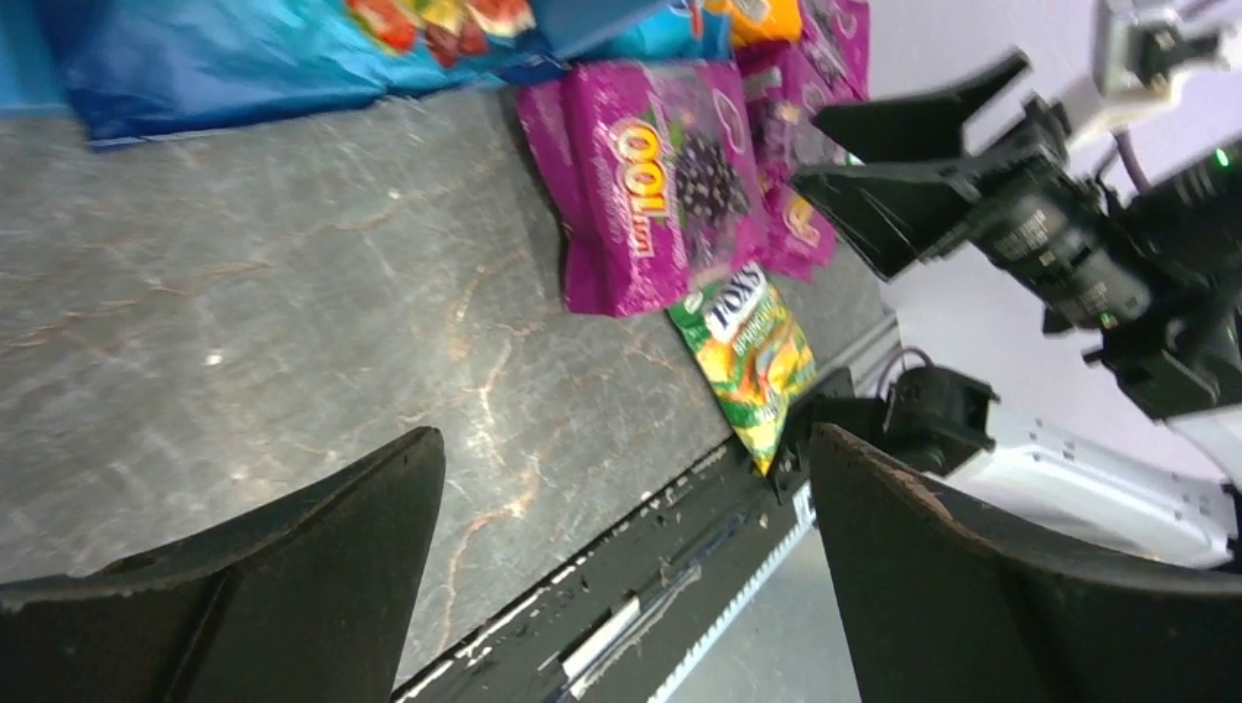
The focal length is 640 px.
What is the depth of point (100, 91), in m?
0.18
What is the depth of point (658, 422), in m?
0.43
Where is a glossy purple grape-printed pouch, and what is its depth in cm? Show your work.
Location: (658, 125)
Edges: (663, 65), (667, 307)
Size in pixels = sqrt((667 - 663)^2 + (307 - 65)^2) = 242 px
Actual size: about 13.3 cm
Distance = focal length * actual size / size in pixels = 640 * 13.3 / 242 = 35.2 cm
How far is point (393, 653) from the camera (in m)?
0.12
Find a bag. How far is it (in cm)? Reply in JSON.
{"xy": [735, 321], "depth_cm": 48.1}
